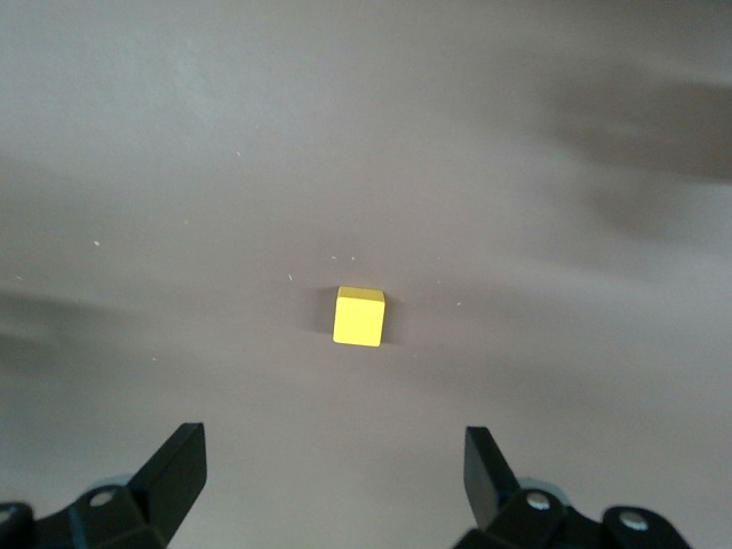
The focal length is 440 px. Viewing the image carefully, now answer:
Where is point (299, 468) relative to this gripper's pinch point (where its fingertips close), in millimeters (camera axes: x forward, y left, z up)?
(392, 77, -182)

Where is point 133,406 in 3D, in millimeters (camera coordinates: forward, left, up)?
(538, 289, -160)

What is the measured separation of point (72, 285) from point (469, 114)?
1.587 ft

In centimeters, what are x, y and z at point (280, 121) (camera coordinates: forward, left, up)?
(46.6, 9.3, 16.3)

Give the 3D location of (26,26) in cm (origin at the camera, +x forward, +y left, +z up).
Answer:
(44.7, 34.8, 25.4)

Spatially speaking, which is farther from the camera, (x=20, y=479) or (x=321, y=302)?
(x=20, y=479)

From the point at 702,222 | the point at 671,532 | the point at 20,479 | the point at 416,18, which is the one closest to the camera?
the point at 671,532

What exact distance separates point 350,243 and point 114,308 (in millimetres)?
285

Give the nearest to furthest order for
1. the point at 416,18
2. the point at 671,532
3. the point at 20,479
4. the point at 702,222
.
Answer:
1. the point at 671,532
2. the point at 416,18
3. the point at 702,222
4. the point at 20,479

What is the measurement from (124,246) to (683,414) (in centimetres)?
69.3

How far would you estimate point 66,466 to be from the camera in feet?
1.826

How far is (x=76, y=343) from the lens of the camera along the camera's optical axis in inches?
20.50

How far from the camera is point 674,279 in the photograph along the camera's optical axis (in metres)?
0.500

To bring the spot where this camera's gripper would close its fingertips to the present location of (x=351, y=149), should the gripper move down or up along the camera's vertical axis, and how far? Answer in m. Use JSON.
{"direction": "up", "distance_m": 0.195}

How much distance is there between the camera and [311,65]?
1.489 feet

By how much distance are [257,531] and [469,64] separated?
0.619 metres

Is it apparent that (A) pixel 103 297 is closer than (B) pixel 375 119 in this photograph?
No

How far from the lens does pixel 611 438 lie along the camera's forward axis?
1.785 feet

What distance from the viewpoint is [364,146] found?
471mm

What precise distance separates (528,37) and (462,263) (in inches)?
9.53

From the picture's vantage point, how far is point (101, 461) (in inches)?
21.85

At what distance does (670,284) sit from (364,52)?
1.400 ft

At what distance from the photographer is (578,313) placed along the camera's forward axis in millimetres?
510

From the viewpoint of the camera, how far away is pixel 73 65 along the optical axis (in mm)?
455

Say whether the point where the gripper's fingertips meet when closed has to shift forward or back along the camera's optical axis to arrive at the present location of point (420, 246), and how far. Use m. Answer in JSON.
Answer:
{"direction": "forward", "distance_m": 0.330}

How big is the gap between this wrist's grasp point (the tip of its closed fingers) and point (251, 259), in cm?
36.4

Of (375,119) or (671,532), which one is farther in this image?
(375,119)
